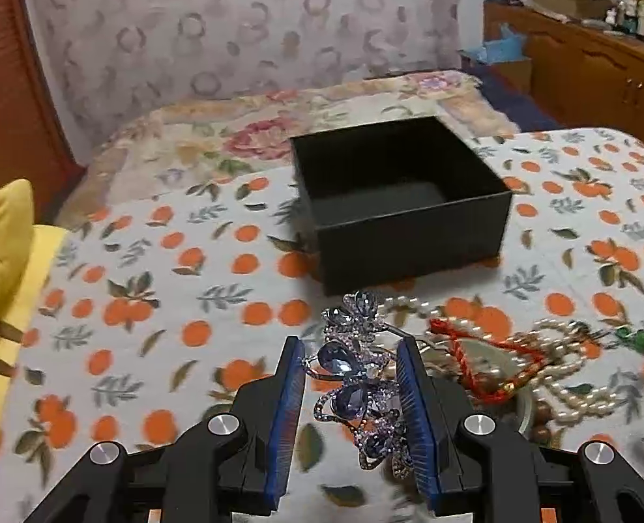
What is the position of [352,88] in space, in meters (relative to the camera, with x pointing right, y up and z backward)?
(0.104, 0.617, -1.339)

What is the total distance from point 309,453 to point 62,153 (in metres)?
1.271

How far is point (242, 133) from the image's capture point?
3.853 feet

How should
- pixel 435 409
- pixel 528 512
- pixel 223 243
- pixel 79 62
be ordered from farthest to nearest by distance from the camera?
pixel 79 62, pixel 223 243, pixel 435 409, pixel 528 512

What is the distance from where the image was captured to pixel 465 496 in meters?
0.064

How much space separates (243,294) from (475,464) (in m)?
0.220

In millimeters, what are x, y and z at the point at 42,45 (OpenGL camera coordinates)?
(-1510, 1110, -1500)

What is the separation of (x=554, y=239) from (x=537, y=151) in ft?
0.500

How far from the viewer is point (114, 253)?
32.4 cm

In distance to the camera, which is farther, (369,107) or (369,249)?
(369,107)

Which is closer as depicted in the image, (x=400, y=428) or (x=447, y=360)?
(x=400, y=428)

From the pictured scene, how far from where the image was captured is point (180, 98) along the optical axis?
75.74 inches

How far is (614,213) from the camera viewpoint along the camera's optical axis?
0.945ft

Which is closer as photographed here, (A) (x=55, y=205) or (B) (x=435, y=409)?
(B) (x=435, y=409)

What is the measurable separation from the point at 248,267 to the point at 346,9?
199.1cm

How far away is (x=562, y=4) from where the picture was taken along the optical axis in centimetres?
129.3

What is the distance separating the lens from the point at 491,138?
1.316 feet

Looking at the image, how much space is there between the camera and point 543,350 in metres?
0.200

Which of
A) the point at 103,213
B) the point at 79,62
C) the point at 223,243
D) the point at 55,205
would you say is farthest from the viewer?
the point at 79,62

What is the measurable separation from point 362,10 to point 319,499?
2.177m

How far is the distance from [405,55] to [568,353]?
2173 millimetres

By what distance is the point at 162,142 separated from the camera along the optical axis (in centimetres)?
111.6

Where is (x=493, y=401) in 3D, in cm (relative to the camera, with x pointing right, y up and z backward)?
(7.5, -6.3, -16.0)
